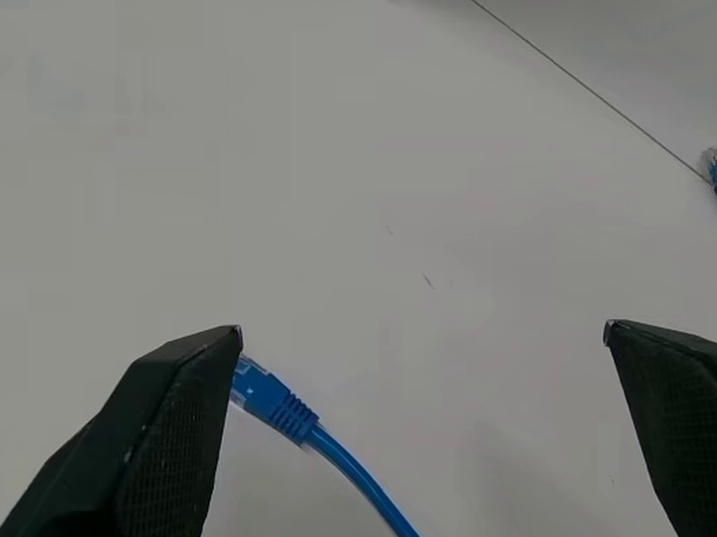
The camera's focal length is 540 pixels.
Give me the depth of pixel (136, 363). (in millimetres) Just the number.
76

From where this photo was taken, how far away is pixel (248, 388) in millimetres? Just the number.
146

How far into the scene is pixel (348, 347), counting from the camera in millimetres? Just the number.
173

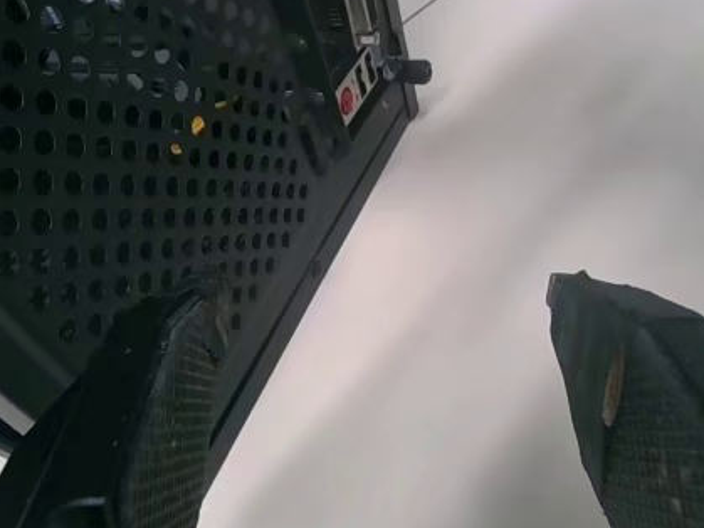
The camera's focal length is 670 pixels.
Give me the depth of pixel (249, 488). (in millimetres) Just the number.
185

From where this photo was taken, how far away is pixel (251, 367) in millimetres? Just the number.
190

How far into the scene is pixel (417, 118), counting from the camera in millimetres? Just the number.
277

